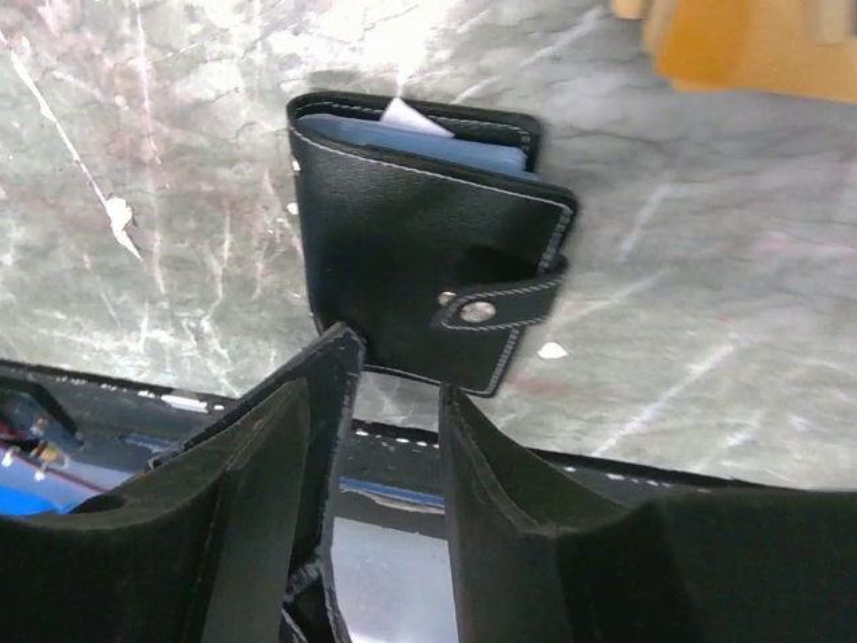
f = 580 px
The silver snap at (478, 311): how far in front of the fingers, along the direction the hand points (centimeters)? 3.4 cm.
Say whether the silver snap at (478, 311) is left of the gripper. Nope.
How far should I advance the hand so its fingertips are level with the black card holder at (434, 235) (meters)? 0.046 m.
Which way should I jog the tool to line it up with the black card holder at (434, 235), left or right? Right.
